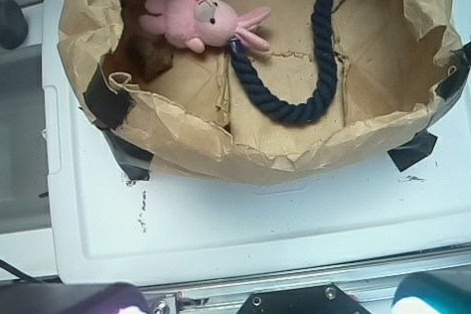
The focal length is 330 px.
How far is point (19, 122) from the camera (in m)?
0.369
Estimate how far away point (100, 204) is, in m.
0.294
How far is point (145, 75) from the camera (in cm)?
28.5
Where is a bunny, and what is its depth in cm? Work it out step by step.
Location: (192, 20)
Endpoints: (139, 18), (265, 18)
Span in pixels = 265 - 139 = 126 px
Physical span ≈ 10.6 cm
Depth = focal length * physical span / span in pixels = 330 * 10.6 / 126 = 27.8 cm
